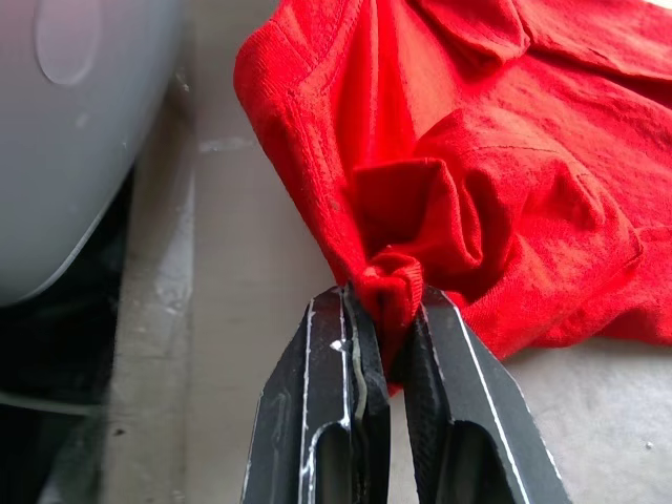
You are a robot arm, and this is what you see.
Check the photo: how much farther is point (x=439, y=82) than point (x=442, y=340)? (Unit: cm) Roughly 9.1 cm.
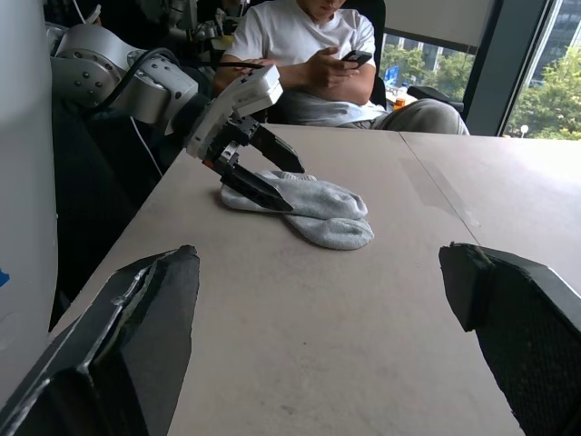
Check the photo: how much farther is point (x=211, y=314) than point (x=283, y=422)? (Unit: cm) Roughly 7.3 cm.
